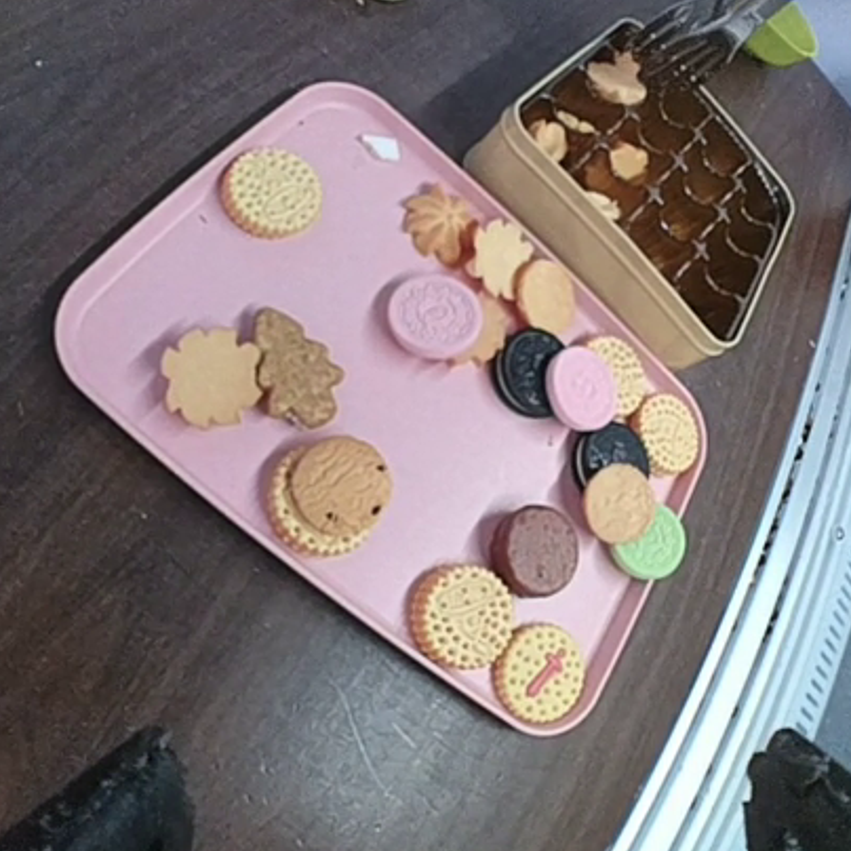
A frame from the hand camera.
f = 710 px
Which piece, left or right, would the black cookie at (521, 363) land in if the picture were sliced top to bottom at a point between the black cookie at (521, 363) and the tan swirl cookie at (298, 373)?
right
If the image were flipped top-to-bottom, would the black cookie at (521, 363) lie to the right or left of the tan swirl cookie at (298, 373)?
right
